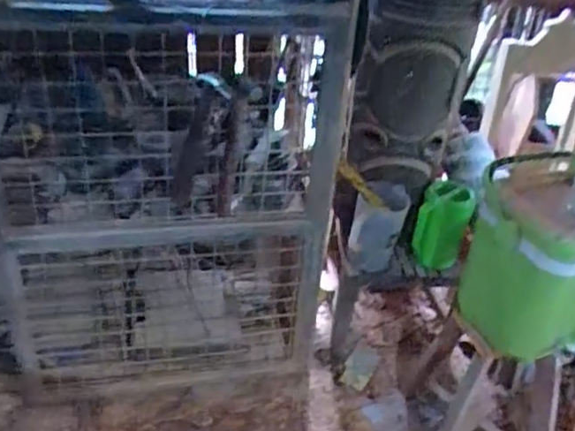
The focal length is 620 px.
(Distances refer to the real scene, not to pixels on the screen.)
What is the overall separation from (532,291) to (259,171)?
643mm

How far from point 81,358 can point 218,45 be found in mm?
937

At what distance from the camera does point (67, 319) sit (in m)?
1.639

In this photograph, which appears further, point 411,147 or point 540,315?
point 411,147

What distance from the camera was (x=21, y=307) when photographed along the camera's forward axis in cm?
162.5

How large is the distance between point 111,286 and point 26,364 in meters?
0.309

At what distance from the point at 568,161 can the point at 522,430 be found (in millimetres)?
755

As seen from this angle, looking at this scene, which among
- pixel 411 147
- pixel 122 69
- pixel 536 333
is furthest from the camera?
pixel 411 147

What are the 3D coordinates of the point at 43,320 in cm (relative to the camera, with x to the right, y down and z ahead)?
(-63.3, 27.2, 163.2)

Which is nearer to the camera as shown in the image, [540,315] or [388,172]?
[540,315]

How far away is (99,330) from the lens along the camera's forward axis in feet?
5.403

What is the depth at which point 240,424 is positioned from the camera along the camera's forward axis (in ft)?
5.599

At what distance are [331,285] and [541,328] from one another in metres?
0.827

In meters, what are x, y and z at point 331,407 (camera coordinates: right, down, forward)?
(0.127, 0.550, 1.780)

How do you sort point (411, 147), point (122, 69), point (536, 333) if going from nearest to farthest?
point (122, 69), point (536, 333), point (411, 147)

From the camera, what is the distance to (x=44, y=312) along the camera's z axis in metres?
1.625

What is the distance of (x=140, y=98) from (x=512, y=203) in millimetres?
787

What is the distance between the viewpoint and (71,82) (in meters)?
1.264

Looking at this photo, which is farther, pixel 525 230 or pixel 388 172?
pixel 388 172

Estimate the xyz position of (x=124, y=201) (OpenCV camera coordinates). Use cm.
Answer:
(-36.4, -3.1, 140.3)

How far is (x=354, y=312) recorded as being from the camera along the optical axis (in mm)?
2083

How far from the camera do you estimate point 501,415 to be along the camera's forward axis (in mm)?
1734

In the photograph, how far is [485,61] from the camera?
2.186 m
